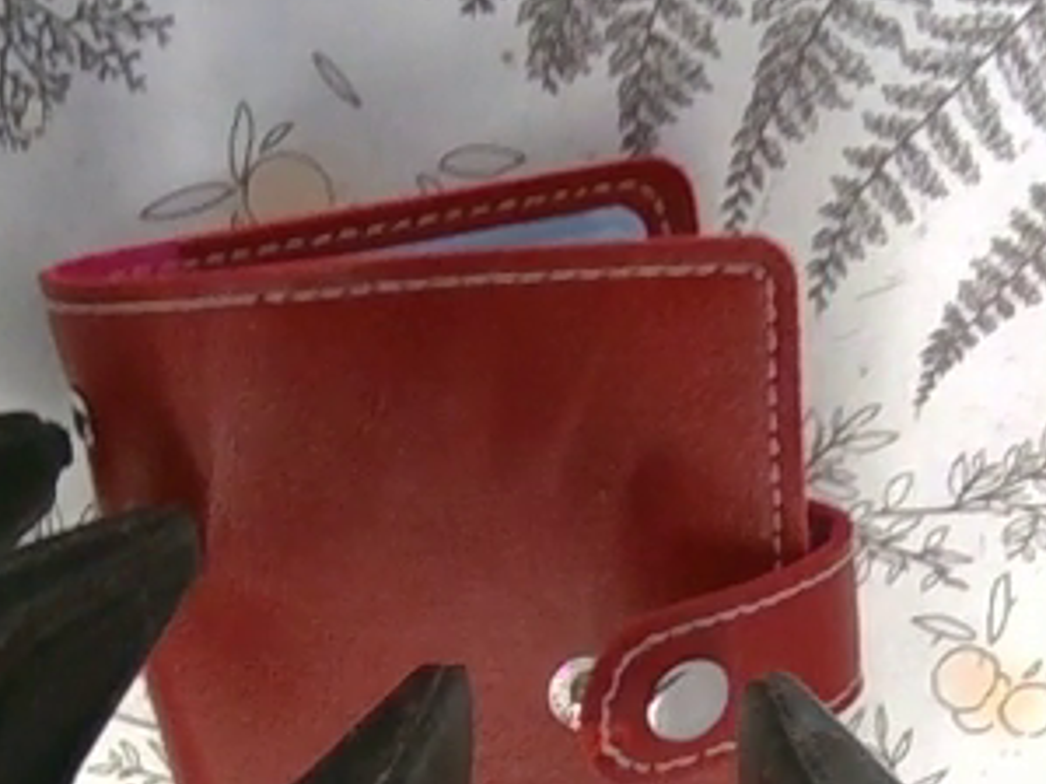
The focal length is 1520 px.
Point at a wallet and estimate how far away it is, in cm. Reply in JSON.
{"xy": [446, 390], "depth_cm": 15.9}
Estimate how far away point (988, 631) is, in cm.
19.8
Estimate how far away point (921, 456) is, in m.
0.188
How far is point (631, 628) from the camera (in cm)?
16.7
